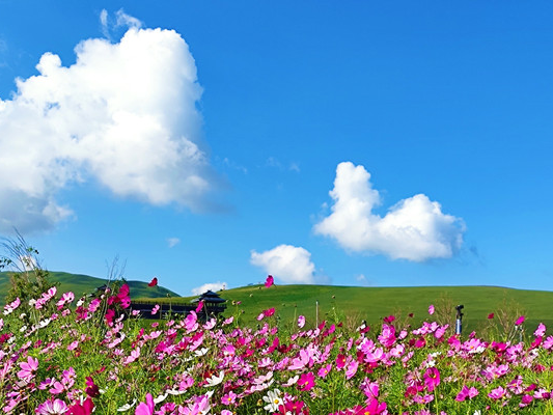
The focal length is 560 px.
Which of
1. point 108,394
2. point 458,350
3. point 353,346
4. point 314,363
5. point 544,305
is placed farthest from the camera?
point 544,305

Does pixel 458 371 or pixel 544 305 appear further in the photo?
pixel 544 305

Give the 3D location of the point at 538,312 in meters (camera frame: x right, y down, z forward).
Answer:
(13.83, 5.55, 29.56)

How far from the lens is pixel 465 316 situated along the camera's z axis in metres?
27.6

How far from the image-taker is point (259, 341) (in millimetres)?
5002

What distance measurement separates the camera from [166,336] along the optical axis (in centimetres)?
499

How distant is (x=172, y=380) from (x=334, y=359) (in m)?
1.46

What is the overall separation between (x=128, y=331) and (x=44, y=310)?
2.07 metres

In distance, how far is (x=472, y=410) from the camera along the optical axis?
3.40 metres

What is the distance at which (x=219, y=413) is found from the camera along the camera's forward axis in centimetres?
327

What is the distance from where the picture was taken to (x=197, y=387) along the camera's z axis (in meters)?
3.60

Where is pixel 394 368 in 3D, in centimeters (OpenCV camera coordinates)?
(88, 120, 416)

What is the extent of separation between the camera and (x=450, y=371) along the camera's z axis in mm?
4387

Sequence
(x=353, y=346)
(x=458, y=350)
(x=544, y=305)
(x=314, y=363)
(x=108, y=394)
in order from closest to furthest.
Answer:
(x=108, y=394) → (x=314, y=363) → (x=458, y=350) → (x=353, y=346) → (x=544, y=305)

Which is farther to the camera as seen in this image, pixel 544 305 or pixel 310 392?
pixel 544 305

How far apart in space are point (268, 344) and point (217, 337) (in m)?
0.51

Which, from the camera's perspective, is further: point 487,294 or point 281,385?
point 487,294

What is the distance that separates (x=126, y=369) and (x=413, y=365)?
2314mm

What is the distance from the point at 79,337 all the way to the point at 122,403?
7.26 ft

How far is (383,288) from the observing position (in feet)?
134

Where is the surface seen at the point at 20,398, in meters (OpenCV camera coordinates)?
(-1.65, 1.23, 3.55)

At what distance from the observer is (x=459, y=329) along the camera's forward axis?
11651 mm

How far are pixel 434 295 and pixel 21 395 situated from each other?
34867mm
